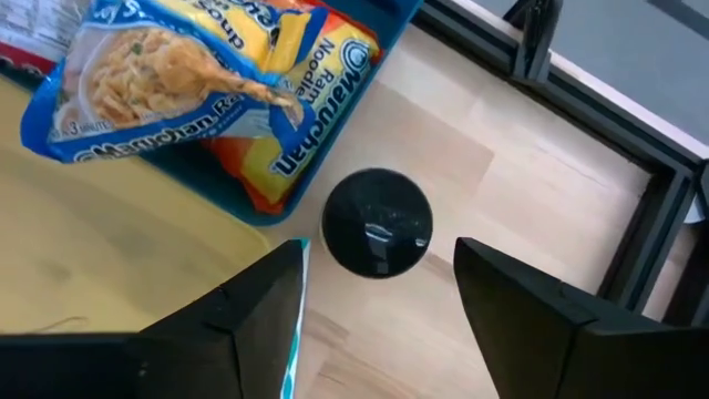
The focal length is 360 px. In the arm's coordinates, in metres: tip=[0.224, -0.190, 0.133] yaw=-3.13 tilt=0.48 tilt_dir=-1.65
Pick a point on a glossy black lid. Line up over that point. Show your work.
Glossy black lid: at (378, 217)
Where the gripper would land: (375, 257)
Offset right in the image ≈ 0.002 m
Offset up in the image ≈ 0.016 m
Image right, in the arm's axes = (cos(yaw), sin(yaw)) = (cos(-3.13), sin(-3.13)) = (-1.000, -0.012)
Image up, in the arm's axes = (-sin(yaw), cos(yaw)) = (0.012, -1.000)
Move = offset right · image right + offset up · image up = 0.002 · (-1.000, -0.012) + 0.016 · (0.012, -1.000) = (-0.002, -0.016) m
New position = tip + move = (0.224, -0.190) + (-0.002, -0.016) = (0.222, -0.206) m
Distance to move = √((-0.002)² + (-0.016)²) = 0.016 m
Lined up to begin with (within 0.02 m)? 0.016 < 0.02, so yes
